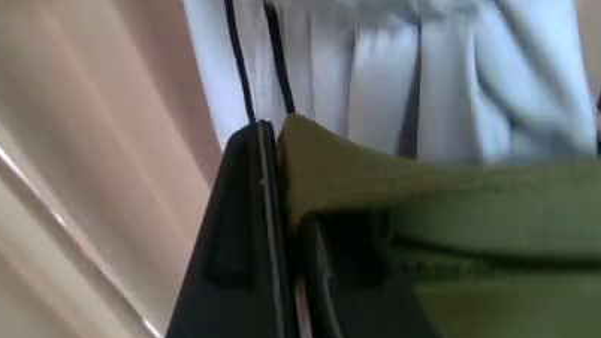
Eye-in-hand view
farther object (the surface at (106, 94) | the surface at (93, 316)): The surface at (93, 316)
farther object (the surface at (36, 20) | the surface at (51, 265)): The surface at (51, 265)
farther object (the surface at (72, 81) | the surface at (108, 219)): The surface at (108, 219)
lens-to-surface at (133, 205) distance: 69.3 cm
